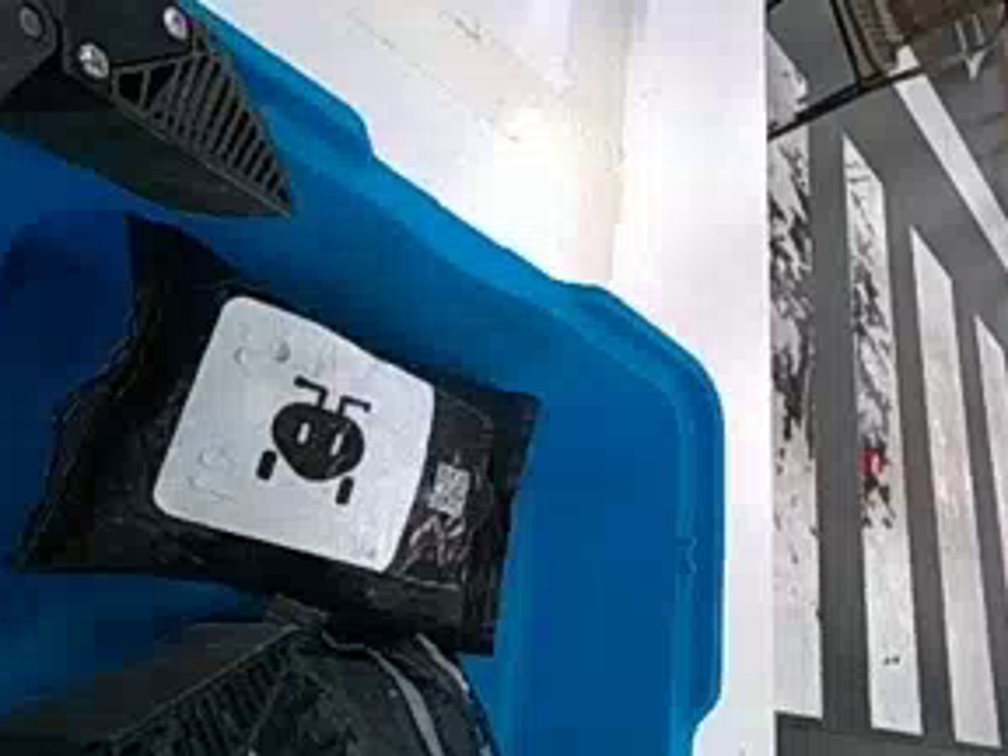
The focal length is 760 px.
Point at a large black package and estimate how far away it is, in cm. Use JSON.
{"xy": [271, 467], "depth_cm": 18.5}
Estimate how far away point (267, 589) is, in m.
0.194
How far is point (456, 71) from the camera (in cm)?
32.3
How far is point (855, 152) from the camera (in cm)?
310.8
